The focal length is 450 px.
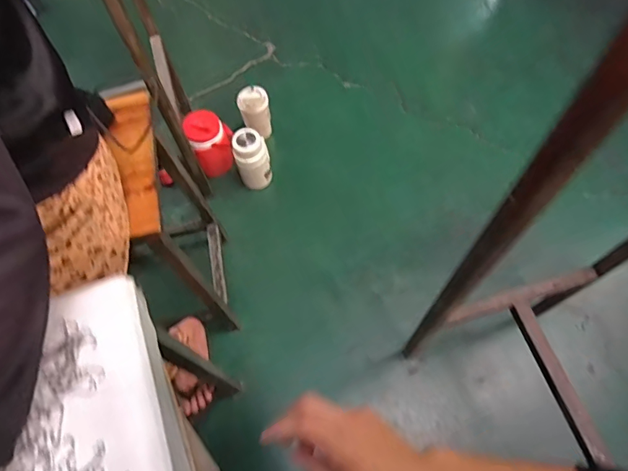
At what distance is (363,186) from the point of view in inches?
55.53

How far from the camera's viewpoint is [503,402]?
1.174 m

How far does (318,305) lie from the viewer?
4.233ft

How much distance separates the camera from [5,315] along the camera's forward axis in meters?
0.363

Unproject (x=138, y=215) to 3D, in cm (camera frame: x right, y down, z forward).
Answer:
(-28.3, -3.2, 72.2)

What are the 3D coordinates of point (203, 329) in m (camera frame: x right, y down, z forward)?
(-0.272, 0.231, 1.105)

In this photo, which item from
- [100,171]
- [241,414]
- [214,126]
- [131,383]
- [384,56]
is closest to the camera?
[131,383]

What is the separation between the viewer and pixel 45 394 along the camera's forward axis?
1.496 feet

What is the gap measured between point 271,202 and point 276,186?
54 mm

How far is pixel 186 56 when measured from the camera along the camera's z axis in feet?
5.745

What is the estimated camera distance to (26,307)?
380mm

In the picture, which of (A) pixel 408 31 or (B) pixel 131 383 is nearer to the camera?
(B) pixel 131 383

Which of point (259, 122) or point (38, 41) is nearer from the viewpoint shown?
point (38, 41)

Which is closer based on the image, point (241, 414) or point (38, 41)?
point (38, 41)

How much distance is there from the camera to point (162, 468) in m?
0.433

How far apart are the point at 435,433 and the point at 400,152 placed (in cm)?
84.3

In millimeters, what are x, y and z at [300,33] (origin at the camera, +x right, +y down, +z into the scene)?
(-49, -751, 1665)

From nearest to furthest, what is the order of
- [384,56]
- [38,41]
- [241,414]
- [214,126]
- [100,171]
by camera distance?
[38,41] < [100,171] < [241,414] < [214,126] < [384,56]

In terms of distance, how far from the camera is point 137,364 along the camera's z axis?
466mm

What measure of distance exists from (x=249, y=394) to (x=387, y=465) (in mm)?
924

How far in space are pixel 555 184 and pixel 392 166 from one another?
41.93 inches

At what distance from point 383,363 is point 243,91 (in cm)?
89.4

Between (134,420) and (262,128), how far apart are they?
1092 mm
